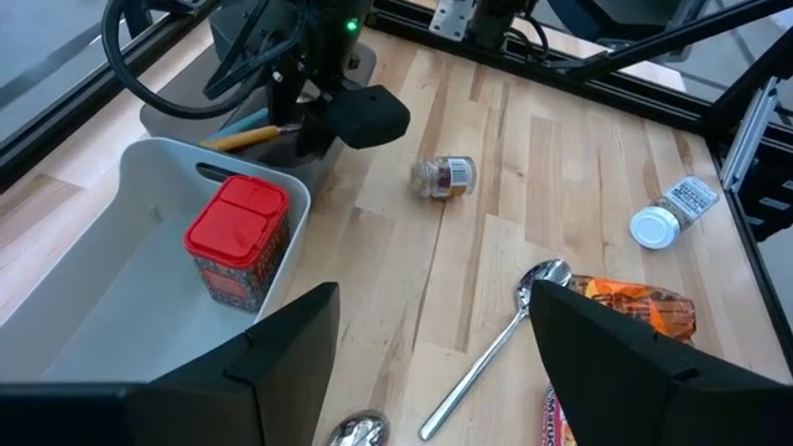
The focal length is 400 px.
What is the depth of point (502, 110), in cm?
53.3
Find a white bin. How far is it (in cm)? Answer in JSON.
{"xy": [112, 223], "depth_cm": 28.5}
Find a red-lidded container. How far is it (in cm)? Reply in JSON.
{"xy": [236, 236], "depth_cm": 25.3}
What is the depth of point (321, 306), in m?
0.089
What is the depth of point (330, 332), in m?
0.096
